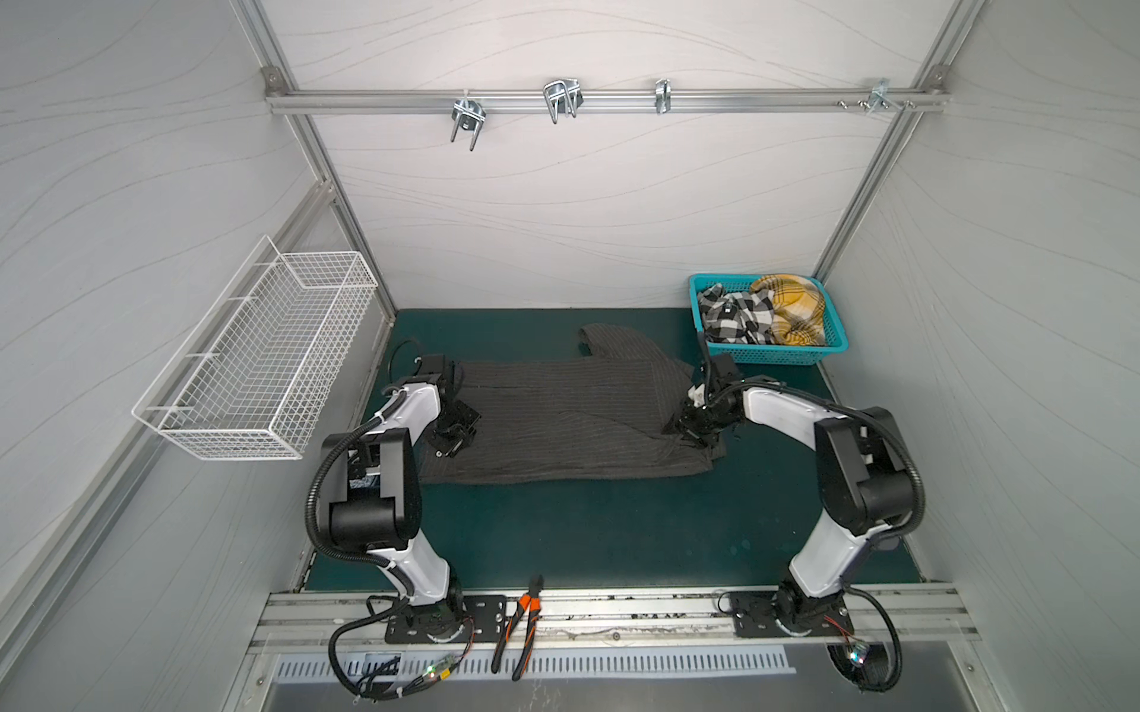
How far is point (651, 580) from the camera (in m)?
0.792
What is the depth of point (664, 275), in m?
1.193
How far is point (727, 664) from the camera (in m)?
0.713
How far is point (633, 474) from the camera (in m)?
0.913
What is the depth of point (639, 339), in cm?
114.4
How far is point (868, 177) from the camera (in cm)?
96.5
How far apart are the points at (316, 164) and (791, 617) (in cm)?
122.7
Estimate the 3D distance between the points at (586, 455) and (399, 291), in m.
0.711
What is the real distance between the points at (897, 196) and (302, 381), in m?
1.177
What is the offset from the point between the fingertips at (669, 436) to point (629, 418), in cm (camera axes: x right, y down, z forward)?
-8.2, -3.2, 6.1
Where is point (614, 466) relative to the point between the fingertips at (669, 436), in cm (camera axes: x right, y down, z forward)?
-12.2, 5.6, -2.9
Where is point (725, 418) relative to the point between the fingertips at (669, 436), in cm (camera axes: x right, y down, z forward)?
7.4, -6.4, -14.9
